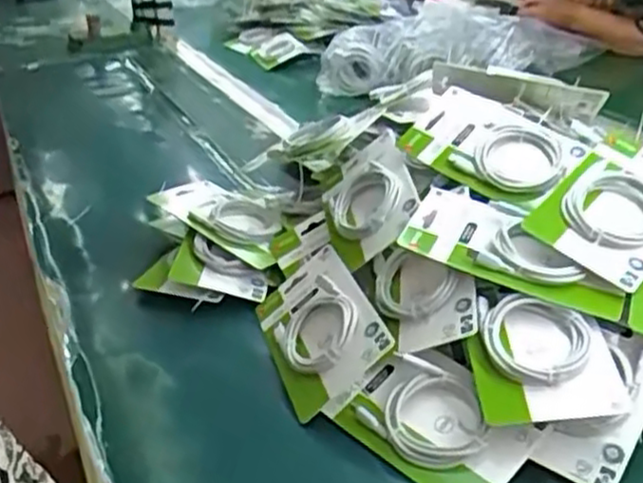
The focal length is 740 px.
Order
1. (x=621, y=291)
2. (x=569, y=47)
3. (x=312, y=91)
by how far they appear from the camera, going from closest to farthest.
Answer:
(x=621, y=291)
(x=312, y=91)
(x=569, y=47)

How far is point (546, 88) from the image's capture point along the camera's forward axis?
829mm

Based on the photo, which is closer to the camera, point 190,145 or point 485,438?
point 485,438

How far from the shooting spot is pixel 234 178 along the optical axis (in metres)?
1.047

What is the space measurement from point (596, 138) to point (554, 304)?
236mm

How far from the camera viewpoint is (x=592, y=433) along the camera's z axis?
54.4cm

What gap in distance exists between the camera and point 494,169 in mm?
740

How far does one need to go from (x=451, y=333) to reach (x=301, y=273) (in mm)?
185

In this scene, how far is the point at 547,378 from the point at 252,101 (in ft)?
3.656

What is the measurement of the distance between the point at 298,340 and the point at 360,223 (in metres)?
0.141

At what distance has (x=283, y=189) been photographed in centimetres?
101.9

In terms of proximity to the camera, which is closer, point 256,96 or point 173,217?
point 173,217

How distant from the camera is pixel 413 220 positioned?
2.231 feet

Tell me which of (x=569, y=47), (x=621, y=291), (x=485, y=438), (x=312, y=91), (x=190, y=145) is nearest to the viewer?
(x=485, y=438)

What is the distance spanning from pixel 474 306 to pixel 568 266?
0.277 feet

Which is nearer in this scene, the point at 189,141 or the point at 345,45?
the point at 189,141

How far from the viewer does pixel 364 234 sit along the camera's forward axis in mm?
706

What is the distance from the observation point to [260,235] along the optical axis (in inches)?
31.66

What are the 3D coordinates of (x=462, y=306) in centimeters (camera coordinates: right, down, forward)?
(11.4, 5.3, 60.7)

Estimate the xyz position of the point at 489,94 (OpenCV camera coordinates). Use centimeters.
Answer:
(18.2, -15.9, 81.4)

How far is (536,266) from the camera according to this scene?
0.615 meters

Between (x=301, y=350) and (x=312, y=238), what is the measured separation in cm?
15.5

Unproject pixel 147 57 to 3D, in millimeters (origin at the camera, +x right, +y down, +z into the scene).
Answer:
(-392, -414, 1659)
